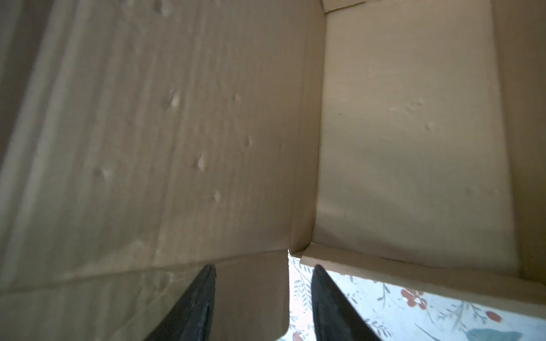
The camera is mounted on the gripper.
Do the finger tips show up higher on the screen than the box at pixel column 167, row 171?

no

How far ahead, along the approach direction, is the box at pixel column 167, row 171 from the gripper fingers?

approximately 15 mm

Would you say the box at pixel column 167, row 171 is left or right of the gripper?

left

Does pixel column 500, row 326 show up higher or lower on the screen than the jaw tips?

lower

